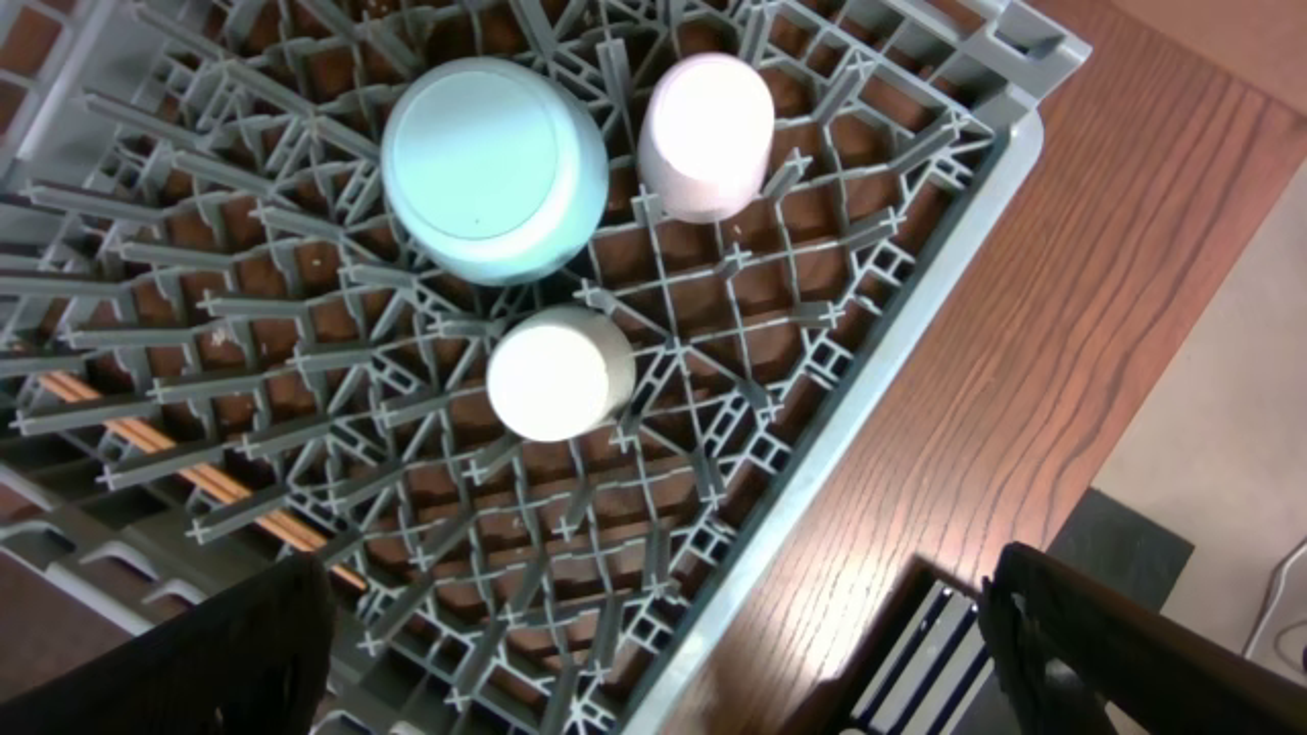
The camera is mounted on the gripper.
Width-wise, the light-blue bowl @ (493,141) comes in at 11.2 centimeters.
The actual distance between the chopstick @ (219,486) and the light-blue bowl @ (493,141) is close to 28.4 centimeters.
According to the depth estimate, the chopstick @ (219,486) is 41.3 centimeters from the camera.
